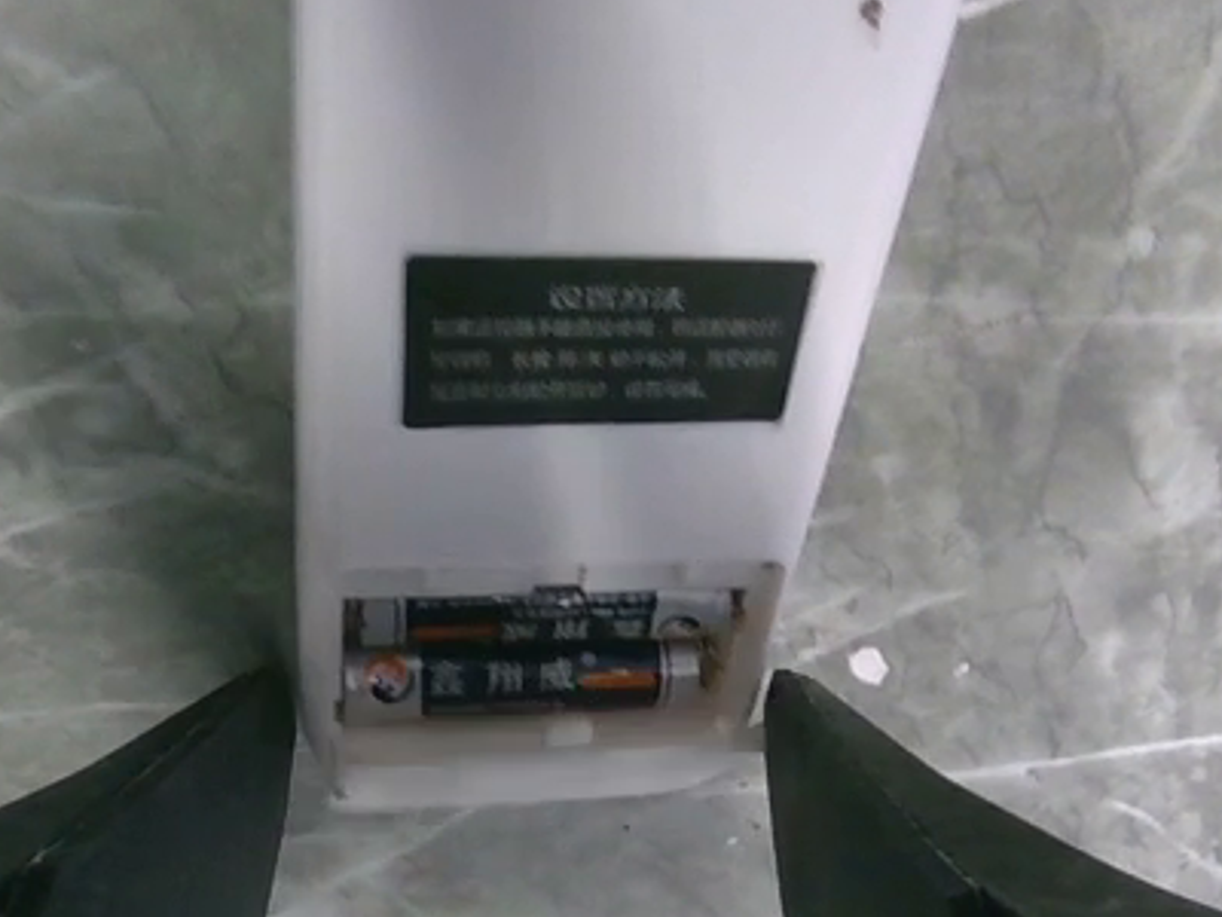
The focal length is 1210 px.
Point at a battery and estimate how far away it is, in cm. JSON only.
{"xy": [441, 680], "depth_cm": 13.5}
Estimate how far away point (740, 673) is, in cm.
14.2
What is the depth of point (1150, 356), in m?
0.145
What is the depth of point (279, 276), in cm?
11.8
